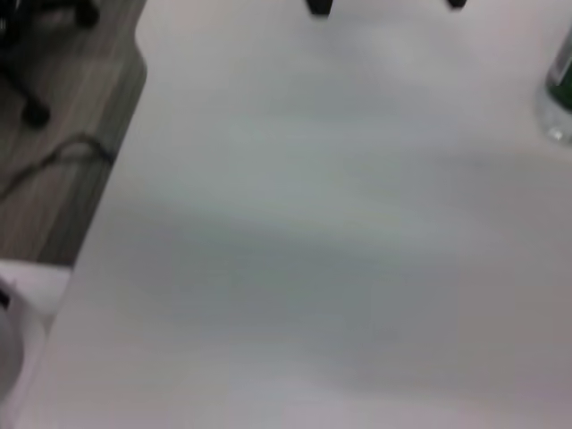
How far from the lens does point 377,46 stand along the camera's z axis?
0.430 meters

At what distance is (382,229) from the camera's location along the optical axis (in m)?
0.340

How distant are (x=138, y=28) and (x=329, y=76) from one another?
0.164m

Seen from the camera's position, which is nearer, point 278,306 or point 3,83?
point 278,306

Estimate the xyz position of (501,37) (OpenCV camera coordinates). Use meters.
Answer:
(0.166, -0.141, 0.433)

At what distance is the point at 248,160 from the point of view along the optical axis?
37.2 cm

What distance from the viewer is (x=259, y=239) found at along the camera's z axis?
0.337 m

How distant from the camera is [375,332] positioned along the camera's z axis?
0.304m

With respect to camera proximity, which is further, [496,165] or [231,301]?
[496,165]

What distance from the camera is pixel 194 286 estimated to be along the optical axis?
12.64 inches

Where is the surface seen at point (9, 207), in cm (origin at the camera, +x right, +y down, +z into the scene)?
(-68.8, -1.8, 133.0)

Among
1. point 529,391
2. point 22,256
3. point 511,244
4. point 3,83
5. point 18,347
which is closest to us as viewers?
point 529,391

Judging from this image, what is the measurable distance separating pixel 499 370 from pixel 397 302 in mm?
63

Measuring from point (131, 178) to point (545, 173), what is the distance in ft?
0.904

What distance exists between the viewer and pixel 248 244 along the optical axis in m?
0.336

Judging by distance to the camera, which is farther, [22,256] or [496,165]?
[22,256]

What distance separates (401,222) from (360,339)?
82mm

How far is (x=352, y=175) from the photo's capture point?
363 millimetres

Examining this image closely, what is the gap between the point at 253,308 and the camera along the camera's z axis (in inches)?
12.31

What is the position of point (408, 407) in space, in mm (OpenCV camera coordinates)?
(60, 100, 282)

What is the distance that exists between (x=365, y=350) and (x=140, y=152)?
0.204m

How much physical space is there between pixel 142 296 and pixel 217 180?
0.300ft

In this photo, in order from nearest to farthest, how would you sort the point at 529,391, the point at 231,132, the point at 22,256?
the point at 529,391
the point at 231,132
the point at 22,256
